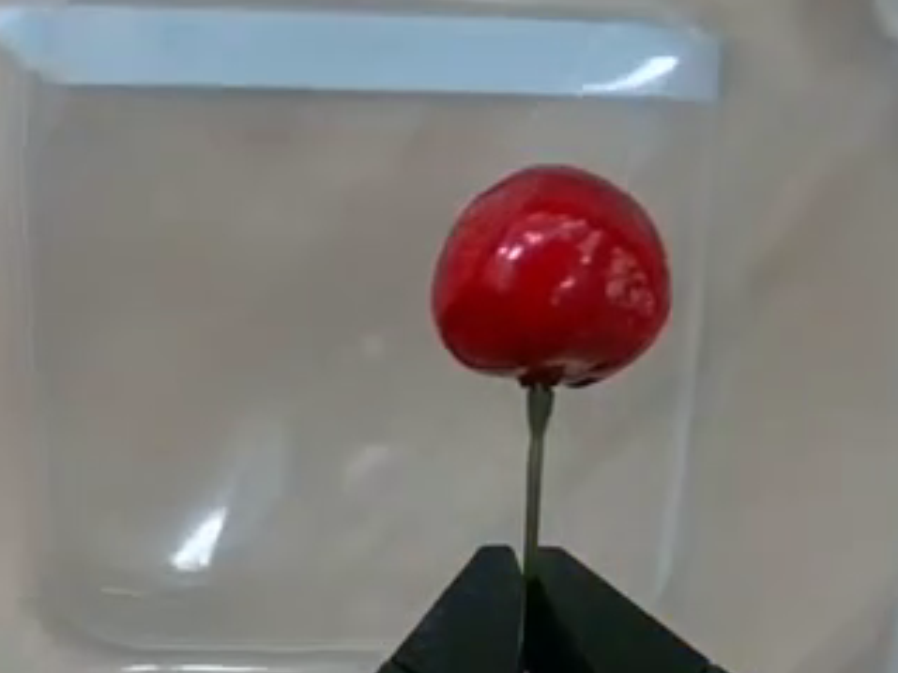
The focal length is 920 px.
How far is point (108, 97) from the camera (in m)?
0.154
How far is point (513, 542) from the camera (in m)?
0.184
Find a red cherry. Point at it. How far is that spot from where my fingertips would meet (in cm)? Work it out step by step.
Where the fingertips would meet: pixel (538, 595), depth ~ 11.0 cm
Red cherry: pixel (550, 299), depth ~ 10.4 cm
Forward = object depth - fingertip depth = 10.4 - 11.0 = -0.6 cm
Right of the fingertips ~ 0.1 cm
Down from the fingertips ~ -3.4 cm
Distance = sqrt(forward**2 + right**2 + down**2) = sqrt((-0.6)**2 + 0.1**2 + (-3.4)**2) = 3.5 cm
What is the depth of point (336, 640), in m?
0.185
